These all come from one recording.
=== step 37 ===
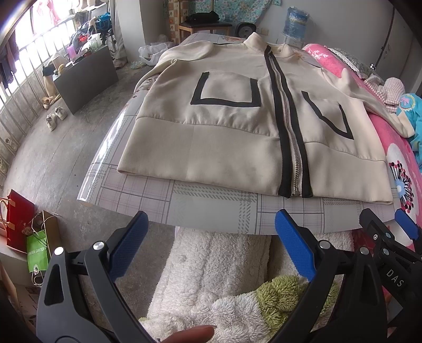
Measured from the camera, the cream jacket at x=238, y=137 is 22 cm away.
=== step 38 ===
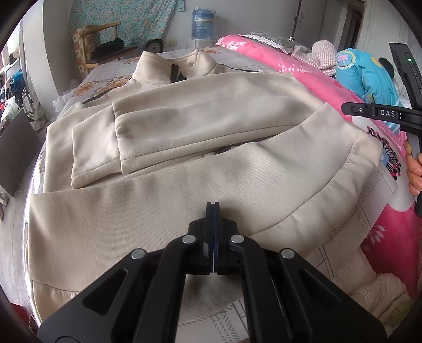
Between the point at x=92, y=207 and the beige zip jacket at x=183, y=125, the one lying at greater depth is the beige zip jacket at x=183, y=125.
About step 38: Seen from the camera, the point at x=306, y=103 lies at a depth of 25 cm.
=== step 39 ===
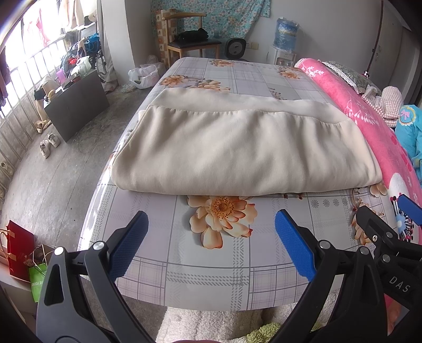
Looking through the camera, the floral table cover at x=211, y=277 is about 16 cm away.
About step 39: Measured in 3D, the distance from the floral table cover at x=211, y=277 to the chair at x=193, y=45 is 145 cm.
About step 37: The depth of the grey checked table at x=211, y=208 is 18 cm.
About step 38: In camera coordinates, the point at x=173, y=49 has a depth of 157 cm.
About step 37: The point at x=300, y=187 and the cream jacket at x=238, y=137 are 11 cm apart.
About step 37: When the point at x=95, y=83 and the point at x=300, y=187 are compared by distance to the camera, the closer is the point at x=300, y=187.
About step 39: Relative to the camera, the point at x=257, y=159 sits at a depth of 21 cm.
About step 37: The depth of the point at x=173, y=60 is 31 cm.
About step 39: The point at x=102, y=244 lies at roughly 6 cm from the camera.
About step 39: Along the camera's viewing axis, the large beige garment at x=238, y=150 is 22 cm out.
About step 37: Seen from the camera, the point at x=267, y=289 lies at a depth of 13 cm.
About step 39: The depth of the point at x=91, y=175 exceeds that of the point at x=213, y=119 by 53 cm.
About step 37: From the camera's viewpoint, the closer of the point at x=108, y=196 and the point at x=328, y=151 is the point at x=108, y=196.
